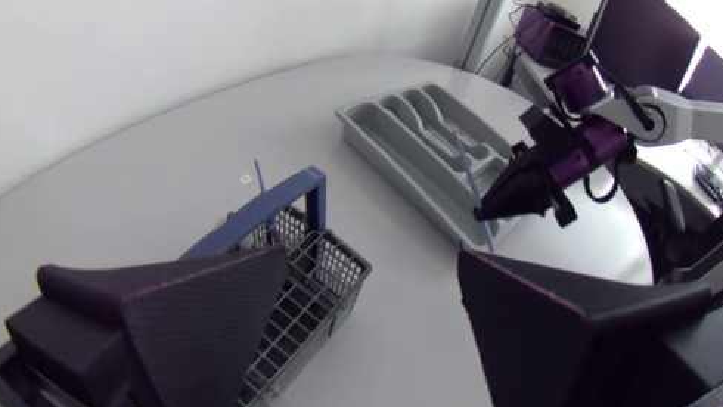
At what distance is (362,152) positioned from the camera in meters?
0.593

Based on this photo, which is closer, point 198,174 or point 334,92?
point 198,174

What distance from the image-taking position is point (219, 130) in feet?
1.919

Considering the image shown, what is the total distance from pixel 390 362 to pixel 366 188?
287 mm

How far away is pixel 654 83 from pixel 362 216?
143.8cm

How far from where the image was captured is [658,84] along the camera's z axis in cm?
96.8

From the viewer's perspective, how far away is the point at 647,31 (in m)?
0.805

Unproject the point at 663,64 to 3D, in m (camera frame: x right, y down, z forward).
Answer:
(1.280, -0.558, 0.890)

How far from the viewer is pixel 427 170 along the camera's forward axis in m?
0.585

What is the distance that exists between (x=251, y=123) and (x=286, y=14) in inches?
10.98

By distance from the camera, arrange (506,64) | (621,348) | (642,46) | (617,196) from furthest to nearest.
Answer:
(506,64)
(642,46)
(617,196)
(621,348)

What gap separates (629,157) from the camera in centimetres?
29.4

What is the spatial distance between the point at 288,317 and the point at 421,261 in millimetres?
255

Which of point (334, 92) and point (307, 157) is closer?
point (307, 157)

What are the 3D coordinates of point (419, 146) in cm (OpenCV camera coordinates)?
(10.3, -10.0, 57.8)

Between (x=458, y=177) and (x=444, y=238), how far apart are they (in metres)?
0.107

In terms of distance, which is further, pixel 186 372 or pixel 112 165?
pixel 112 165

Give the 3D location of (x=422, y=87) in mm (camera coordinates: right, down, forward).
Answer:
(136, -258, 707)

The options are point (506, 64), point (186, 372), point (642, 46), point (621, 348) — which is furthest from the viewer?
point (506, 64)

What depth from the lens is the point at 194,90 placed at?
0.630 m

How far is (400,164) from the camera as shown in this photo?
0.607 metres

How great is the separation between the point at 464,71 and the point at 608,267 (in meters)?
0.712

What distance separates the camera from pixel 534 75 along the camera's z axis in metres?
1.101
